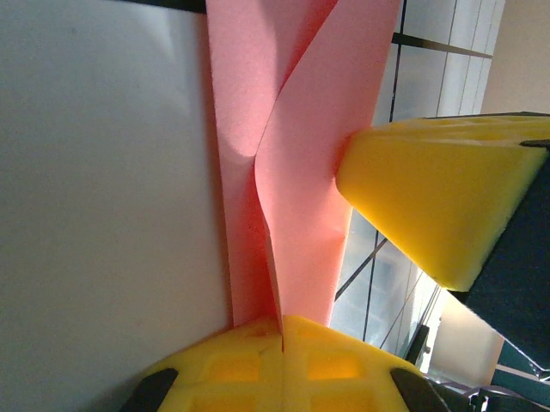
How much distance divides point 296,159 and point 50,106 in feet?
0.17

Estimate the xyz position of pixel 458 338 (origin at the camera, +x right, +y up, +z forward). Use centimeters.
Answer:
(35.8, -25.3, 65.2)

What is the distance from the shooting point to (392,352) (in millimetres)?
299

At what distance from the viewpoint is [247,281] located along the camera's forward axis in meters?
0.08

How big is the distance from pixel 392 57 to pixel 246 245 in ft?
0.34

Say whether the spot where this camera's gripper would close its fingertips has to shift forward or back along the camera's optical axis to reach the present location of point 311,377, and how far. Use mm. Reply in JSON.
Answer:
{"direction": "back", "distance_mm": 25}

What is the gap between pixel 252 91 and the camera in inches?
2.66

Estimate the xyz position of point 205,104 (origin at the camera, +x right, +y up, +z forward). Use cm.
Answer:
(-1.2, 1.9, 6.2)

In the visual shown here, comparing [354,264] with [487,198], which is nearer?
[487,198]

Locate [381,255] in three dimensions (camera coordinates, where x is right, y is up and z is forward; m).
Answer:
(0.061, -0.027, 0.192)

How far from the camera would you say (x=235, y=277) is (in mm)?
79

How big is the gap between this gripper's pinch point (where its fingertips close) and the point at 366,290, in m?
0.10

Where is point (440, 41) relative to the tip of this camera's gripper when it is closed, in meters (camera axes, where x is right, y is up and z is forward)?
(0.095, 0.130, 0.101)

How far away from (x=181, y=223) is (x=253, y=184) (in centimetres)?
1.8

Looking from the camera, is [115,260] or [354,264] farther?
[354,264]

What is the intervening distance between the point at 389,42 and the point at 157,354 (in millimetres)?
101

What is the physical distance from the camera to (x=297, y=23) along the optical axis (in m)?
0.07

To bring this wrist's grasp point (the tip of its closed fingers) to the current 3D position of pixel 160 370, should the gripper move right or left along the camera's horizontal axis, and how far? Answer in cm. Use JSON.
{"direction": "left", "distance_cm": 2.3}

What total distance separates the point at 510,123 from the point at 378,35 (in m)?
0.04

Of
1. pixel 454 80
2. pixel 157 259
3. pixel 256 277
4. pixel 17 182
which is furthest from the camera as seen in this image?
pixel 454 80

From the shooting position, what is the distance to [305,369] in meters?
0.07

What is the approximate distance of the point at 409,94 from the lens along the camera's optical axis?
16.7 centimetres

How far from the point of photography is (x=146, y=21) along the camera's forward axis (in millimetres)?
49

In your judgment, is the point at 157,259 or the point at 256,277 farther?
the point at 256,277

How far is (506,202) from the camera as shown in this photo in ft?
0.21

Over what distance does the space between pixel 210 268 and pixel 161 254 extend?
0.01 meters

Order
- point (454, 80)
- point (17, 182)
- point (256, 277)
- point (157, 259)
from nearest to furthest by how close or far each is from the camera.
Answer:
point (17, 182) < point (157, 259) < point (256, 277) < point (454, 80)
